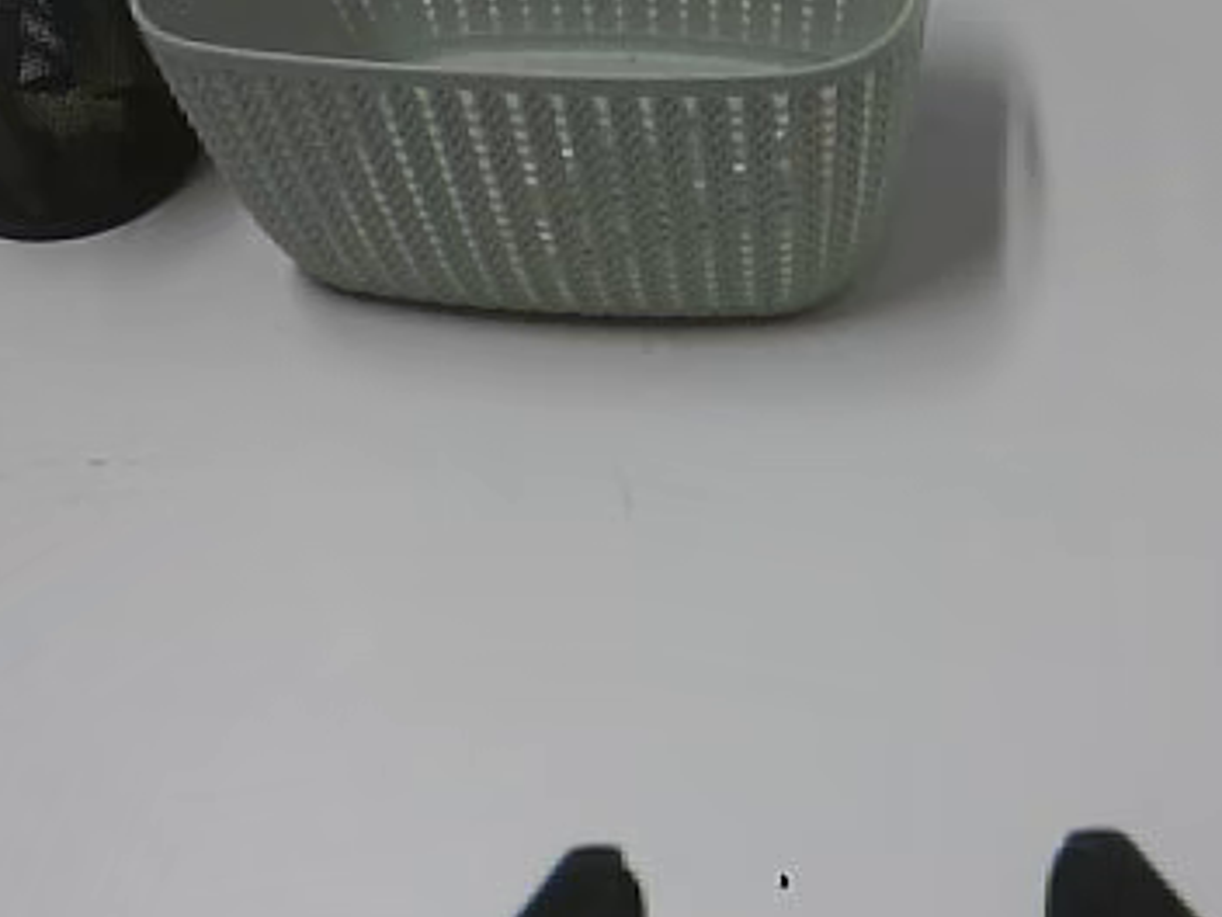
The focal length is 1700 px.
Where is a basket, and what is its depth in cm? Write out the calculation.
Location: (564, 98)
Edges: (175, 88), (914, 88)
Size in the image = 914 - 175 = 739 px
True size ≈ 18.2 cm
Distance = focal length × true size / size in the image = 1700 × 18.2 / 739 = 41.9 cm
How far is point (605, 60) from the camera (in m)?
0.54
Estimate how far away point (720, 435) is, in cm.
45.0
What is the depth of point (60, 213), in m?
0.50
